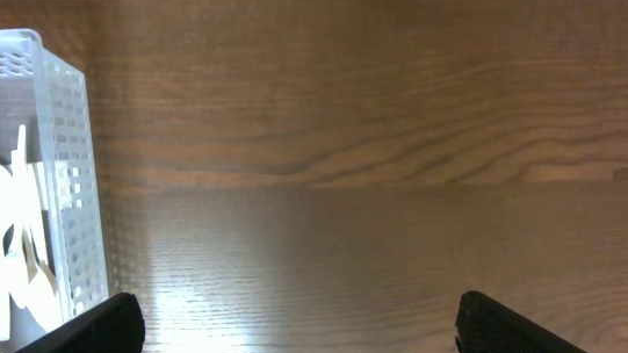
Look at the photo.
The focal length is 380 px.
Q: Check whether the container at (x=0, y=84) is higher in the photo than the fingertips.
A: Yes
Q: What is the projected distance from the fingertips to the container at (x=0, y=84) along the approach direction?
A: 0.275 meters
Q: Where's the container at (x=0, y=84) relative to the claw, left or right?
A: Left
